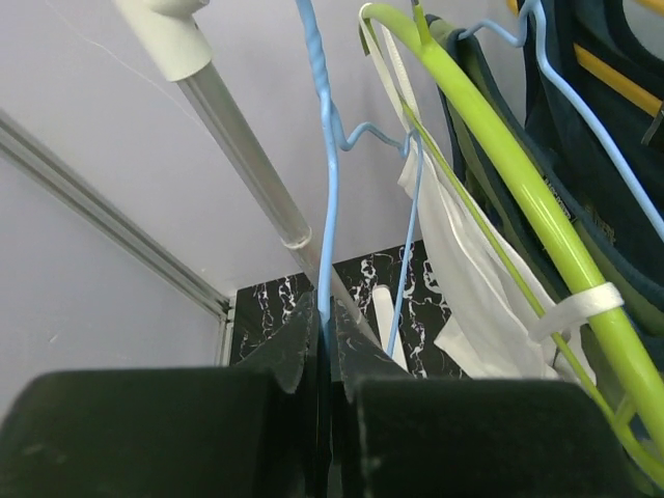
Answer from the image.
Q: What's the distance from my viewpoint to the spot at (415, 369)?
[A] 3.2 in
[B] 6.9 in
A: [A] 3.2 in
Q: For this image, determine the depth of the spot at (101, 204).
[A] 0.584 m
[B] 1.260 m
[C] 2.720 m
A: [A] 0.584 m
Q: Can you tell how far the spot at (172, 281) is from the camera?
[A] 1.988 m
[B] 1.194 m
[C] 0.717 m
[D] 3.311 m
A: [C] 0.717 m
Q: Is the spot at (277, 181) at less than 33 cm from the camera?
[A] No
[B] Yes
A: [B] Yes
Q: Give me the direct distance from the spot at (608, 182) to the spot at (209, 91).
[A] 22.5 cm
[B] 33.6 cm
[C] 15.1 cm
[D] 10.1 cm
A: [B] 33.6 cm
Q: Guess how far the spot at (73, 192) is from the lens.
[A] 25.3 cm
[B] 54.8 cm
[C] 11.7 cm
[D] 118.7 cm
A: [B] 54.8 cm
